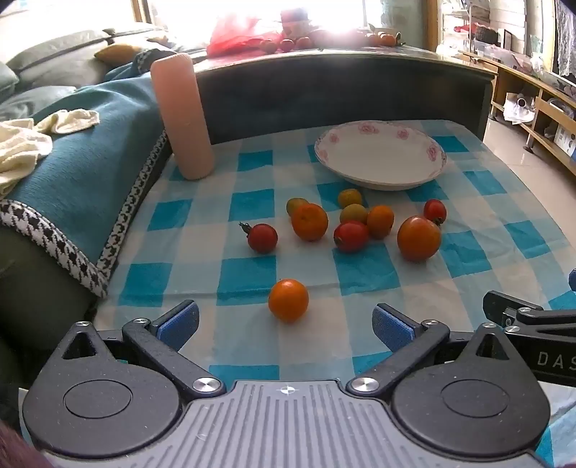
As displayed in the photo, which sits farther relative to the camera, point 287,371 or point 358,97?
point 358,97

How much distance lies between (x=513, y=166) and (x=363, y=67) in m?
1.015

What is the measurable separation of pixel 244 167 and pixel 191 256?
17.7 centimetres

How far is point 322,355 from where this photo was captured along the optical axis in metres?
0.194

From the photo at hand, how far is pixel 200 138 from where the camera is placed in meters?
0.348

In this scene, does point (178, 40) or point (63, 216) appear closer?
point (63, 216)

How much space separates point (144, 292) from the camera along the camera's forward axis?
24.7 cm

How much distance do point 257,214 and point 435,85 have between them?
406 millimetres

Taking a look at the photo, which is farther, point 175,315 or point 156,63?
point 156,63

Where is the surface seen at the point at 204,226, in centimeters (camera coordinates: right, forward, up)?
(-9.9, 31.0, 2.0)

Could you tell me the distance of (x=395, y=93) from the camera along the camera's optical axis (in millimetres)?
398

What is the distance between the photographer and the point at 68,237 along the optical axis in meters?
0.197

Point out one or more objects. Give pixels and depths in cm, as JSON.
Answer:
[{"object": "white flowered plate", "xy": [382, 153], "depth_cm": 36.9}, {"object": "pink cylinder", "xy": [182, 115], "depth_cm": 30.9}]

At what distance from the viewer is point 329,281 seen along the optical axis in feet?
0.789

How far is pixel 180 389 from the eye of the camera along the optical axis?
6.1 cm

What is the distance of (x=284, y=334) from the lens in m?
0.209

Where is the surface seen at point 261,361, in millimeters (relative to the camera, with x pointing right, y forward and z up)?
(-20, 195, -92)

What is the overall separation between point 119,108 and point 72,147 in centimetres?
12.6
